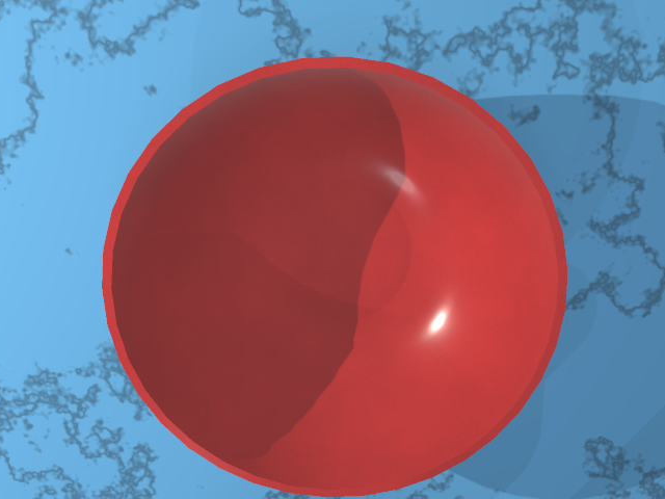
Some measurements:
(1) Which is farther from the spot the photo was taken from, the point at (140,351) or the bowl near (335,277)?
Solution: bowl near (335,277)
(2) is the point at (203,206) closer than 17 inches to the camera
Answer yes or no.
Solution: Yes.
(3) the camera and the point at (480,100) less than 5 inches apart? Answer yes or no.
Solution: No.
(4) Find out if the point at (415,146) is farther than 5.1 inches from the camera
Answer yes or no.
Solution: Yes.
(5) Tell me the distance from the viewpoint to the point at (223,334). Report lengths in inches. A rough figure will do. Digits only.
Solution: 10
